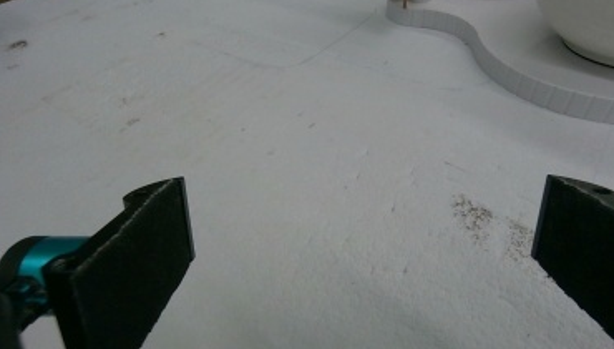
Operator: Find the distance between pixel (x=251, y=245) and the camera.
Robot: 6.7 inches.
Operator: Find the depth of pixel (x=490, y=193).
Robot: 6.8 inches.
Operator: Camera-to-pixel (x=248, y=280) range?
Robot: 6.2 inches.
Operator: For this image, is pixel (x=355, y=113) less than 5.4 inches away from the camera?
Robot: No.
